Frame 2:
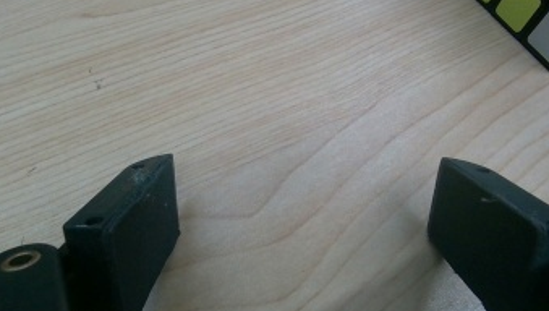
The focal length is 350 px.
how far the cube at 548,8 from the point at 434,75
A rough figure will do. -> ~44 mm
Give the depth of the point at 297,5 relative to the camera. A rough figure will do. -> ~149 mm
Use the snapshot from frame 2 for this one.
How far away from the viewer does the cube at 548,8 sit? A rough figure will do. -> ~126 mm
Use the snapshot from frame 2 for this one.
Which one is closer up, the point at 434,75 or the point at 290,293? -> the point at 290,293
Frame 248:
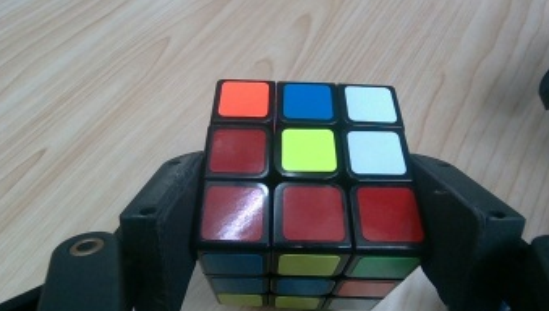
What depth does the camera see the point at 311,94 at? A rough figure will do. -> ~108 mm
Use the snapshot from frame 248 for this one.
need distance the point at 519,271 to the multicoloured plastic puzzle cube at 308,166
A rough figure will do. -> ~50 mm
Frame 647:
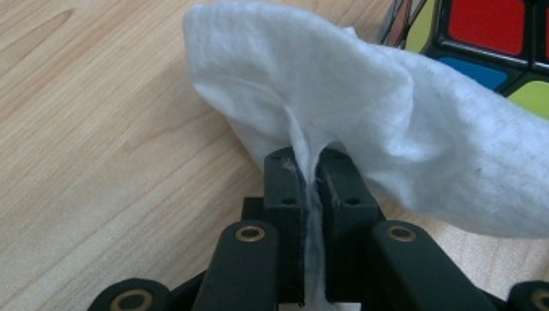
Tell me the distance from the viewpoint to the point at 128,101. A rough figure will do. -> ~121 mm
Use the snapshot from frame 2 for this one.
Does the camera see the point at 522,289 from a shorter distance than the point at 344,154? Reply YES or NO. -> YES
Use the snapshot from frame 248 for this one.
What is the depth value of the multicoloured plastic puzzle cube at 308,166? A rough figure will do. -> ~93 mm
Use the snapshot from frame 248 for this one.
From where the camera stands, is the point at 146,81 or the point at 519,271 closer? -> the point at 519,271
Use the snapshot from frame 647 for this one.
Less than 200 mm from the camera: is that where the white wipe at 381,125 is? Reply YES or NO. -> YES
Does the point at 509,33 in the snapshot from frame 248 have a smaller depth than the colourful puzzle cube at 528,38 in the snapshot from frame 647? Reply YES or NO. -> NO
